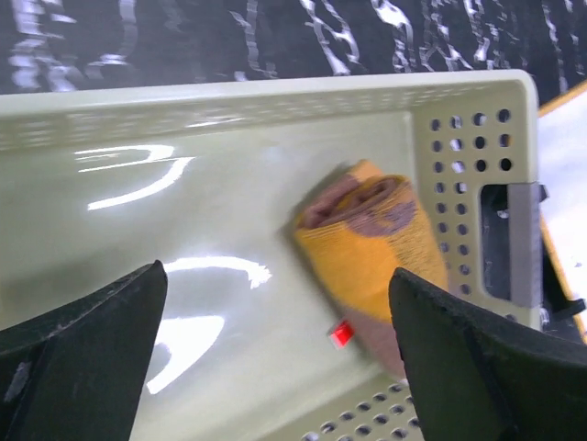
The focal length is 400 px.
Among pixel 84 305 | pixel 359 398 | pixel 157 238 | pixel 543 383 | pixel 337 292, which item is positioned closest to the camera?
pixel 543 383

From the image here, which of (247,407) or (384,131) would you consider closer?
(247,407)

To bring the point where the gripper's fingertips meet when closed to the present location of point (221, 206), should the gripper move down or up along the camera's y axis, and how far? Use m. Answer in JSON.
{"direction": "up", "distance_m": 0.028}

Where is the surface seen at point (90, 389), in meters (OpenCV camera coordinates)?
(-0.048, 0.040, 0.091)

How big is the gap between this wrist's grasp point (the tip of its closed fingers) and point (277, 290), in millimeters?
100

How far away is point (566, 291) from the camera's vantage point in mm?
395

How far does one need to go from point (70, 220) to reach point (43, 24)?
87mm

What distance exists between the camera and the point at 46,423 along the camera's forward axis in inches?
2.90

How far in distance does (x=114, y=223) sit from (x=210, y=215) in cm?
5.0

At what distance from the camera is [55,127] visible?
0.137 meters

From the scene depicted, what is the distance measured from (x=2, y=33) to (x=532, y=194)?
11.19 inches

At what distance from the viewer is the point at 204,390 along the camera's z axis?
225 millimetres

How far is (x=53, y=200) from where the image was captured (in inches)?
6.93

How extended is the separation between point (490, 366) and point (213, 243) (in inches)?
6.54

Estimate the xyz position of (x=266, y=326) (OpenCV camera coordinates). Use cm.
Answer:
(-1.7, 6.5, 24.4)

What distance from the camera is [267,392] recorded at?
0.249 m

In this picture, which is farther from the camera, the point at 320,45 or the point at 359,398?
the point at 359,398

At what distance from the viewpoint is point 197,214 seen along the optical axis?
213 mm

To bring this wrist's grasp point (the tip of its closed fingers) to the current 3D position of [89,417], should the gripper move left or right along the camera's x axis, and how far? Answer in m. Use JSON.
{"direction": "left", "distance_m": 0.041}

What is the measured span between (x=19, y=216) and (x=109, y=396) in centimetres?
11.2

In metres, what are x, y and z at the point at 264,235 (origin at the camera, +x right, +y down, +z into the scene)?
(-0.017, 0.009, 0.237)

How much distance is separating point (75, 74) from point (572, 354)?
203mm

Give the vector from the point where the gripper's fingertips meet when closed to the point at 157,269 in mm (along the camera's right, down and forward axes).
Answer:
(-42, -2, -8)

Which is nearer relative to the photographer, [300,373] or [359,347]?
[300,373]

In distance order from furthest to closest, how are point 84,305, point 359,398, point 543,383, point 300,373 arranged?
1. point 359,398
2. point 300,373
3. point 84,305
4. point 543,383

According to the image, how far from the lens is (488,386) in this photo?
3.01 inches

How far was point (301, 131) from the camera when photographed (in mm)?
243
